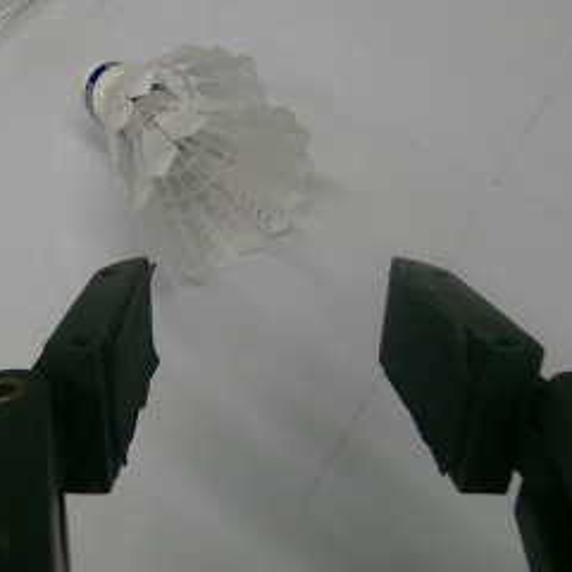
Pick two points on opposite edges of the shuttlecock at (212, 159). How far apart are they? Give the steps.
Real span ≈ 7.3 cm
Edge pixels: (171, 53), (250, 253)
Span in pixels = √((250 − 171)² + (253 − 53)²) = 215 px
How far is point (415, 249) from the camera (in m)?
0.186
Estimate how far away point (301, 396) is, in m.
0.165
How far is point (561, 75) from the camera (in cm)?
21.7
